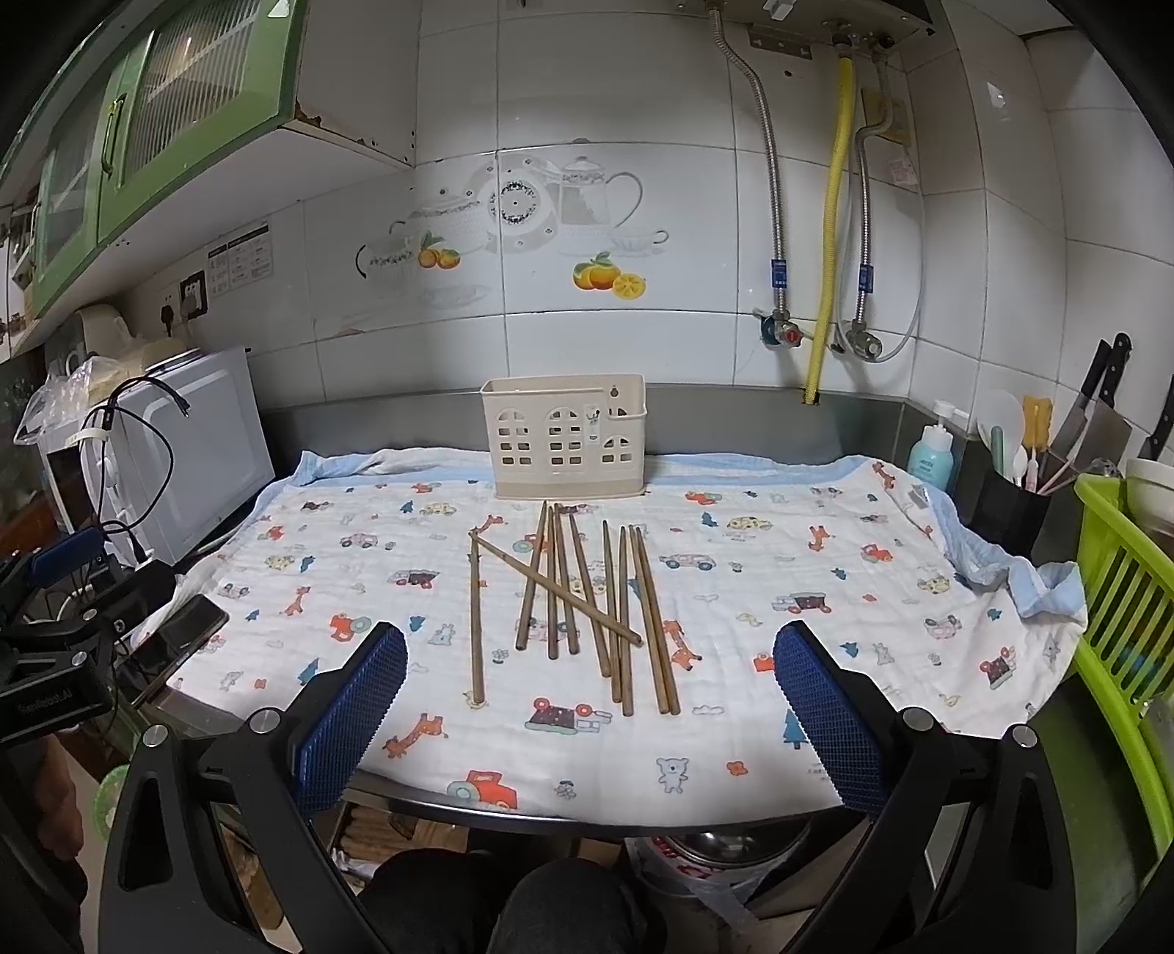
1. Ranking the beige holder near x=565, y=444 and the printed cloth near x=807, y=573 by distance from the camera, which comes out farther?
I think the beige holder.
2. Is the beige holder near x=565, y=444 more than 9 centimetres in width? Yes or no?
Yes.
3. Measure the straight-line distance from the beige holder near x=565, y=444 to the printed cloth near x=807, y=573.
Just about 30.7 centimetres.
